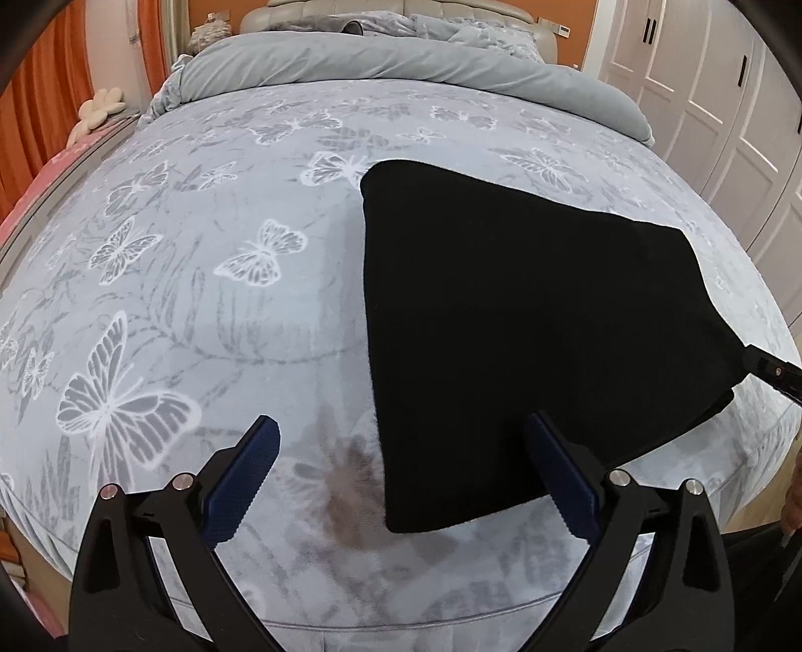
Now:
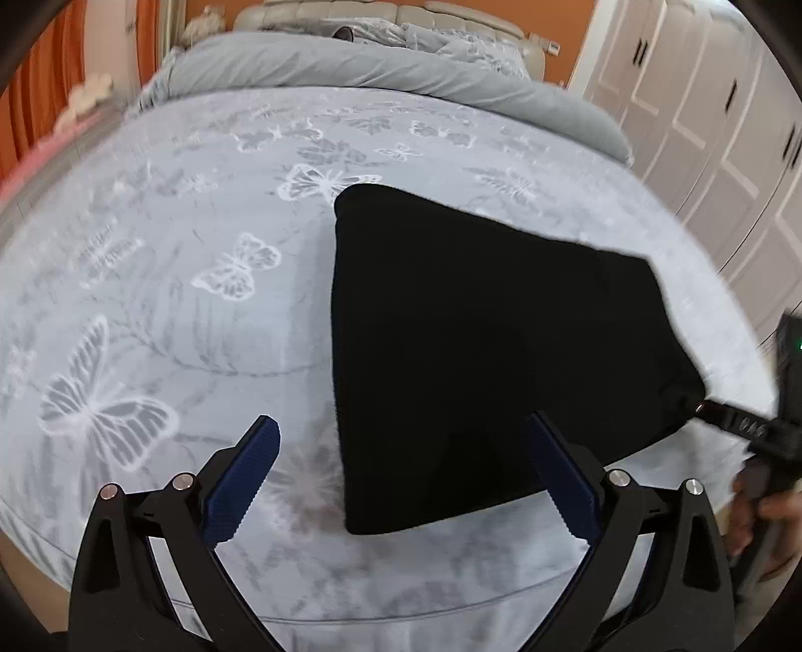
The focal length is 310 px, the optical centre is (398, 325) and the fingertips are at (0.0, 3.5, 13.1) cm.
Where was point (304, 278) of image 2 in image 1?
[333, 260]
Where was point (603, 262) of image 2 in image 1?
[639, 235]
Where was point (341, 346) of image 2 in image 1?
[375, 324]
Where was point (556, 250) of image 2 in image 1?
[591, 223]
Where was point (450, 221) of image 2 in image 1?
[483, 196]
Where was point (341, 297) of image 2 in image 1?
[373, 273]
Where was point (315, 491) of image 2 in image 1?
[350, 485]
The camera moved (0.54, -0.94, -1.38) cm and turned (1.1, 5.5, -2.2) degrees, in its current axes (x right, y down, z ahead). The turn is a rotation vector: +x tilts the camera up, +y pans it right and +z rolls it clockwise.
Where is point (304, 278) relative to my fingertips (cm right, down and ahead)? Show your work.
Same point in image 1: (333, 260)
Lens distortion: small
Without the rotation = (333, 260) rotated by (-1.1, -5.5, 2.2) degrees = (304, 262)
Disparity in y = 262 − 278 = -16 px
Pixels from centre = 262 − 325 = -63 px
Depth = (focal length × move down − pixels from centre × move ahead) / disparity = (310 × (-0.94) − (-63) × (-1.38)) / (-16) = (-291.4 − 86.94) / (-16) = -378.34 / (-16) = 23.6 cm
Right of the camera ≈ -7.5 cm
Down from the camera ≈ -3.8 cm
From the fingertips = (right, down, depth) − fingertips = (-7.5, -3.8, 23.6) − (0.0, 3.5, 13.1) = (-7.5, -7.3, 10.5) cm
If I closed now, would that point be between the fingertips? no
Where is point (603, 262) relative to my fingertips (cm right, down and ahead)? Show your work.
Same point in image 1: (639, 235)
Lens distortion: too large to triangulate
Depth by eye ≈ 23.6 cm
Right of the camera ≈ 18.9 cm
Down from the camera ≈ -5.9 cm
From the fingertips = (right, down, depth) − fingertips = (18.9, -5.9, 23.6) − (0.0, 3.5, 13.1) = (18.9, -9.4, 10.5) cm
If I closed now, would that point be between the fingertips? no
